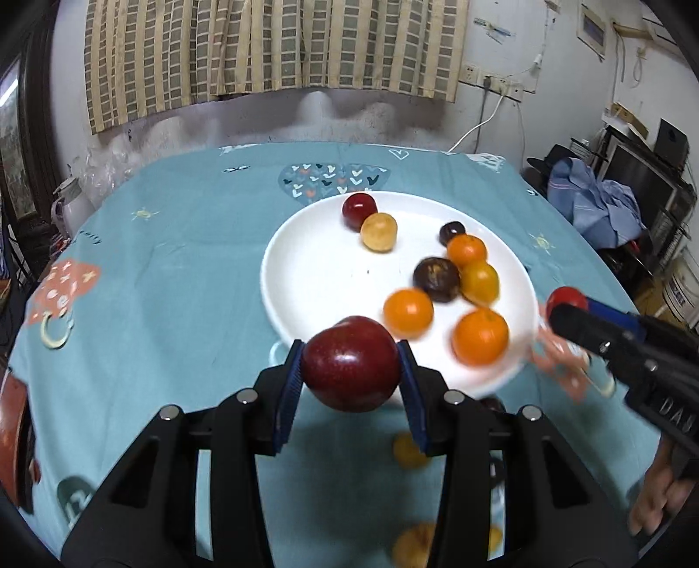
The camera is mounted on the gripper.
- Depth of the dark red plum near <351, 363> from the viewer?
[A] 195 mm
[B] 283 mm
[C] 134 mm
[D] 92 mm
- D
- Depth of point <268, 221> from the viewer?
[A] 215 mm
[B] 311 mm
- B
- quick q: the white oval plate near <279, 279> under 360 mm from the cam?
[A] No
[B] Yes
- B
- Kindly provide the distance between point <302, 206> and the dark red plum near <351, 363>.
[A] 148 mm
[B] 1038 mm
[C] 542 mm
[D] 283 mm
- D
- Distance from camera to point <259, 232>: does it exceed 700 mm?
[A] No
[B] Yes
- A
- Give me the depth of point <302, 206>.
[A] 339 mm
[B] 554 mm
[C] 207 mm
- A
- Out of point <520, 81> and point <304, 269>, which one is the farther away?
[A] point <304, 269>
[B] point <520, 81>
- B
